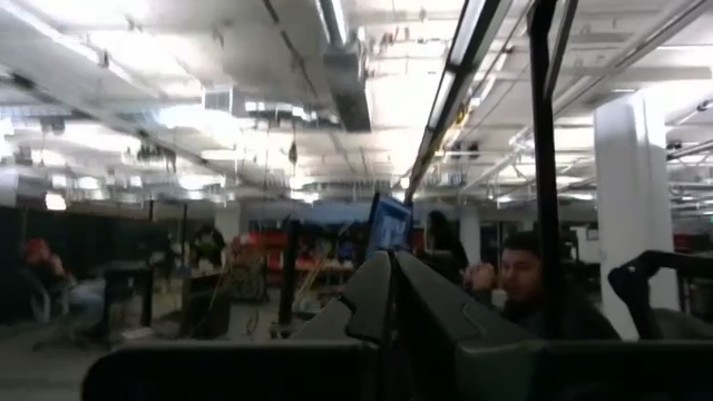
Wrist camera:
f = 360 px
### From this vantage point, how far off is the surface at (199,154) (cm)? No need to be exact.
504

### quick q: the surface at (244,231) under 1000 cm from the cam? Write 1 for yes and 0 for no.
1

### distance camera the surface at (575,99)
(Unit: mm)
3369

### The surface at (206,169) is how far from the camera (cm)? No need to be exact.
510

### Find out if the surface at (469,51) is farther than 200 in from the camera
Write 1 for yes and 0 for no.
0

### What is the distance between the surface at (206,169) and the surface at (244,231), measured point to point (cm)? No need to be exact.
102

